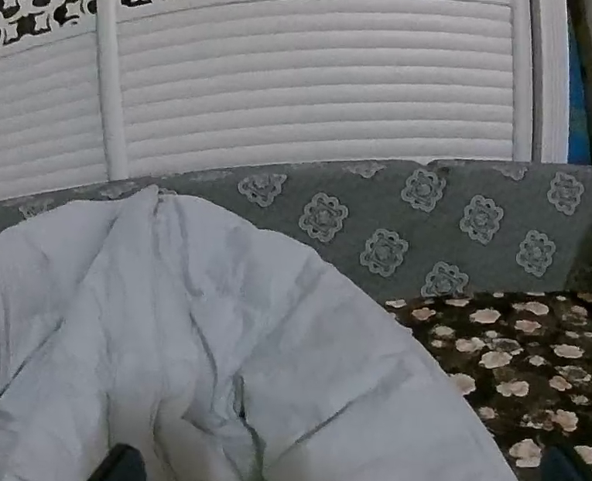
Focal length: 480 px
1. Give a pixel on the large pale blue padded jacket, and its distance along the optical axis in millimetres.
<200, 385>, 359 millimetres
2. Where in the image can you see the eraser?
I can't spot any eraser.
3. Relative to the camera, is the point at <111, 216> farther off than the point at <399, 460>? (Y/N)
Y.
